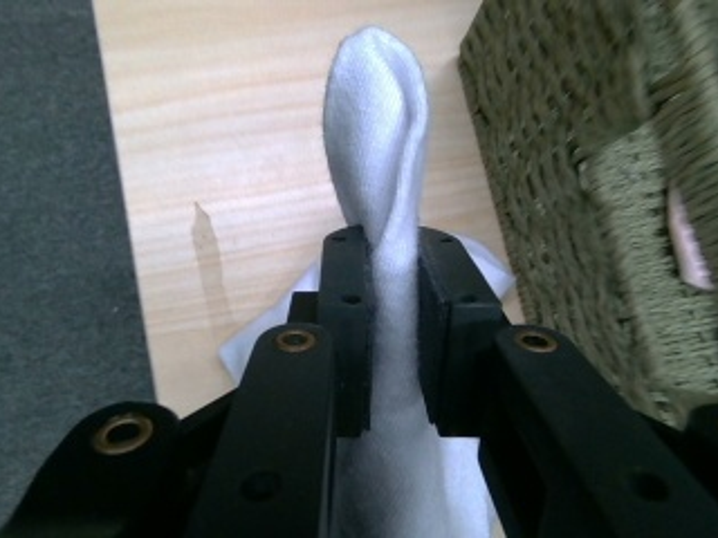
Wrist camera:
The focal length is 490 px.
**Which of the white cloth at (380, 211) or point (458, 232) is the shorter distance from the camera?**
The white cloth at (380, 211)

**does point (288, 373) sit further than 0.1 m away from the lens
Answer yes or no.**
No

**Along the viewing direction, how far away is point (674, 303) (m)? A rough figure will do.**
Roughly 0.23 m

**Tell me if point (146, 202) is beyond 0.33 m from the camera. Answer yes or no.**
No

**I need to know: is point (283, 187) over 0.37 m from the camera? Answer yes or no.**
No

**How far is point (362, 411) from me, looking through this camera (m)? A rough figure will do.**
Roughly 0.08 m

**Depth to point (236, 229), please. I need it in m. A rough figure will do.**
Roughly 0.22 m

